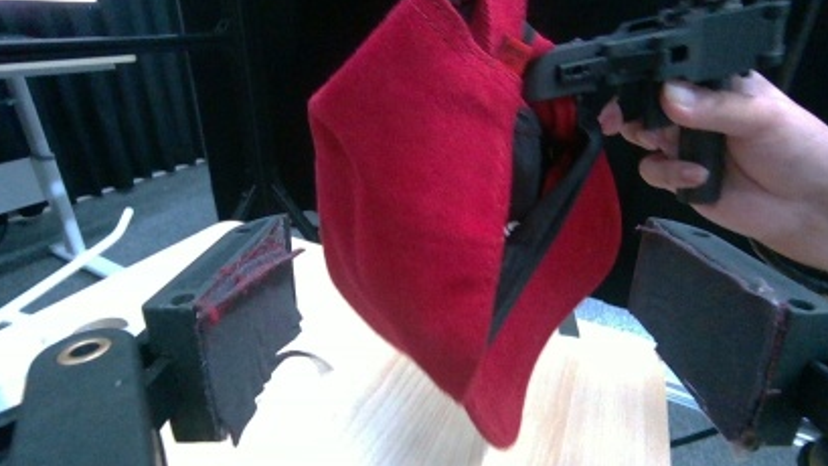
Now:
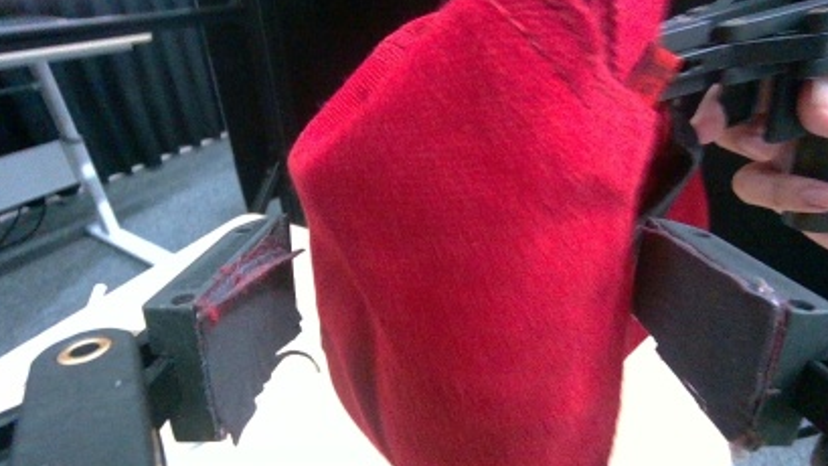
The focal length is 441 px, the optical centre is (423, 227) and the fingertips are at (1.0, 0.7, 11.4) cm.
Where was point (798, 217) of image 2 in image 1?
[686, 194]
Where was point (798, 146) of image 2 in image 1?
[679, 139]
